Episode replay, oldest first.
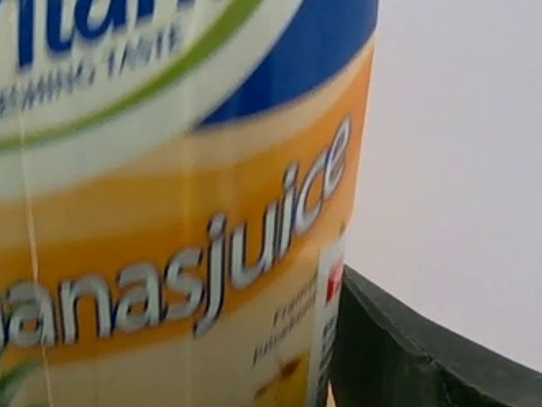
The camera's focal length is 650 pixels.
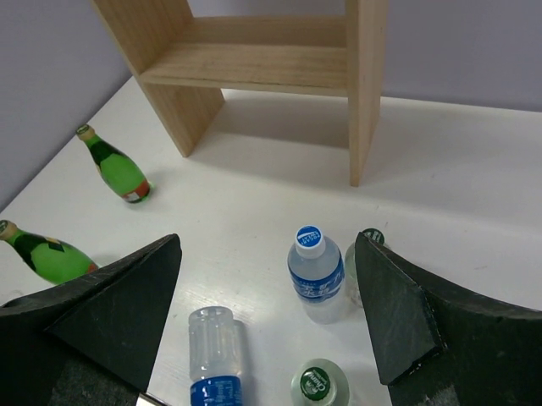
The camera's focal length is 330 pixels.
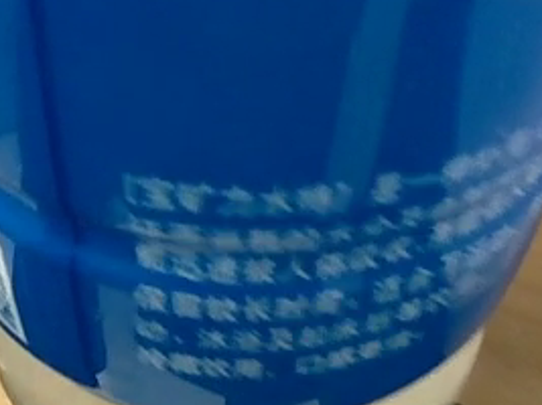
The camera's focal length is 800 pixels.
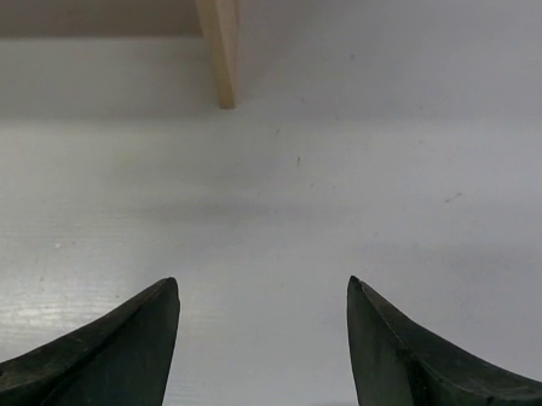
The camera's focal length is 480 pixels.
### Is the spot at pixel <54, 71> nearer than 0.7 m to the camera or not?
Yes

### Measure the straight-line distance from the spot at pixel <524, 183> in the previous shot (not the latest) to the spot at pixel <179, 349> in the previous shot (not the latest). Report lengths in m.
0.030 m

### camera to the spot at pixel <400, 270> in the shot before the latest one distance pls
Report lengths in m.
0.063 m

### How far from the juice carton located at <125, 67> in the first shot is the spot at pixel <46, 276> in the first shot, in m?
0.027 m

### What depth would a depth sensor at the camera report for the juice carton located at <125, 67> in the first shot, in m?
0.067 m

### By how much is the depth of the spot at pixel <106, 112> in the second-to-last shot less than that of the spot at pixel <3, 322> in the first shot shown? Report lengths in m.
0.028 m

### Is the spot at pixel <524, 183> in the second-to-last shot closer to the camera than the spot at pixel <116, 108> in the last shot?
Yes

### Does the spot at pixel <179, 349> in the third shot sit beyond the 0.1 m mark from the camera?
No

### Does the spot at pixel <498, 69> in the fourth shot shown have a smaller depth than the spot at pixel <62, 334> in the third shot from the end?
No

